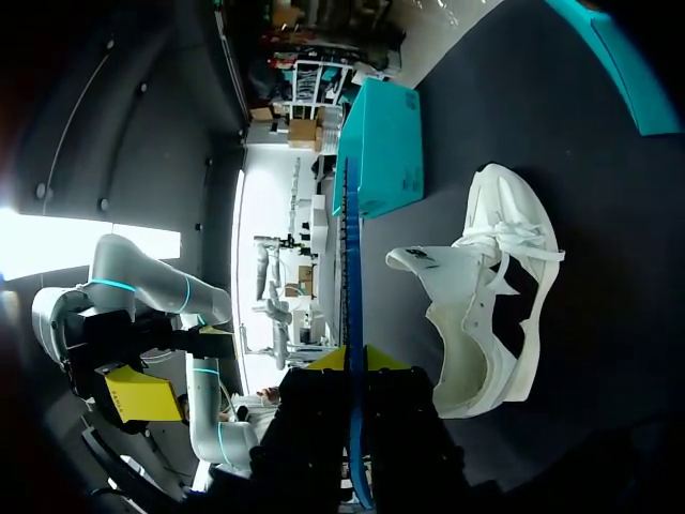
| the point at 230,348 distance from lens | 151 millimeters. |
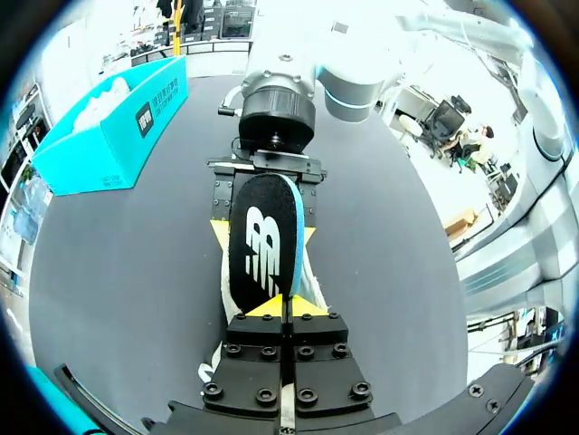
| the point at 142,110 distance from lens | 219 millimeters. |
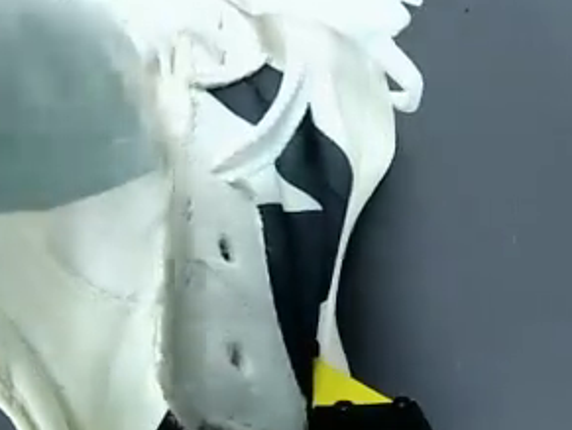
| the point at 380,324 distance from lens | 176 millimeters. |
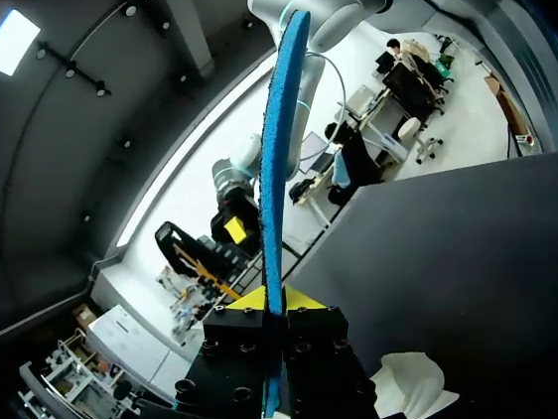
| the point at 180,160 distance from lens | 2868 millimeters. |
